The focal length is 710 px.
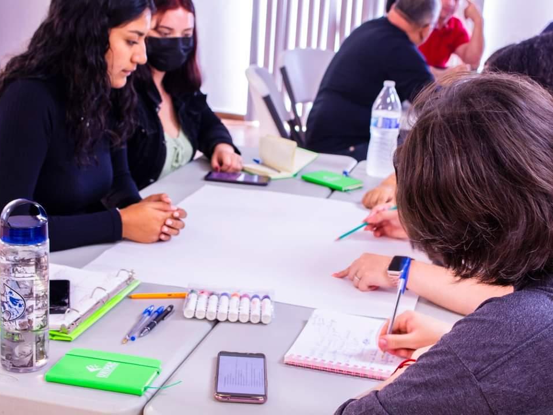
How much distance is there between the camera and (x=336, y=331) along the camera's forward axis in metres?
1.16

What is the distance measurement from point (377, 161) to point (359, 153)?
0.69 meters

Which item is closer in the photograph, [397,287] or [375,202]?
[397,287]

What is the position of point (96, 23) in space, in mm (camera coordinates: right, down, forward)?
(-409, -416, 1613)

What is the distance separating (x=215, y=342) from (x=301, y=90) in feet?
8.73

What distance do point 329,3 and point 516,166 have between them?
5104 mm

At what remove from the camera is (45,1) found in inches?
154

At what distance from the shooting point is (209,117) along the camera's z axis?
2.57 m

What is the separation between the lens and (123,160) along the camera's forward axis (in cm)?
198

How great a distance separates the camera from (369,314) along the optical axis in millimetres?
1244

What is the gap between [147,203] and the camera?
5.27 ft

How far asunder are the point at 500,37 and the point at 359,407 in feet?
16.5

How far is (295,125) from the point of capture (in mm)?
3786

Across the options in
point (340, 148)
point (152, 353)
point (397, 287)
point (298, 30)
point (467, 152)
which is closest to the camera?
point (467, 152)

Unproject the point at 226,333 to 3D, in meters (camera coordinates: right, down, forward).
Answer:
(-0.08, 0.20, 1.15)

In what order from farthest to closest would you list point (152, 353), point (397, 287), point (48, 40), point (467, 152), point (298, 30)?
point (298, 30) > point (48, 40) > point (397, 287) > point (152, 353) > point (467, 152)

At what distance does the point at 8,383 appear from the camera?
96 cm

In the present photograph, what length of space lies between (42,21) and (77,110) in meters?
0.24

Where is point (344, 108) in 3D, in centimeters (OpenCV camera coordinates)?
(30, -43, 311)

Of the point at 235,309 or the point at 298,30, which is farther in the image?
the point at 298,30

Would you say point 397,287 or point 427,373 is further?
point 397,287

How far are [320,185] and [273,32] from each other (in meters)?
3.89

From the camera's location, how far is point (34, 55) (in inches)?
64.9
